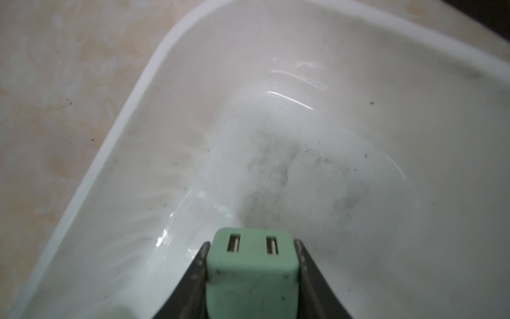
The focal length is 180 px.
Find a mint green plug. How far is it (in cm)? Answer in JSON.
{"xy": [252, 286], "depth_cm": 6.3}
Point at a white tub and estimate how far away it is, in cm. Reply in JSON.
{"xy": [312, 118], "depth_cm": 12.3}
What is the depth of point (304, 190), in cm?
12.1
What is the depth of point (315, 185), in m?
0.120
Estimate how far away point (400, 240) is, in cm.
11.2
